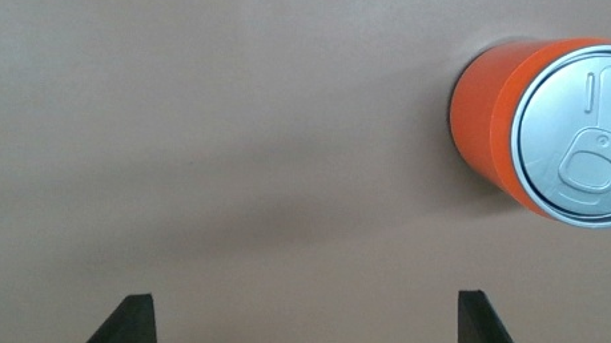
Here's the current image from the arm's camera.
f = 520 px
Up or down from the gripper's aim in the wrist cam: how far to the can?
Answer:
up 0.6 inches
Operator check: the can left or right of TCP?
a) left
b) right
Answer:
b) right
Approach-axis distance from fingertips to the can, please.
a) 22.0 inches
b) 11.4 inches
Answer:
b) 11.4 inches
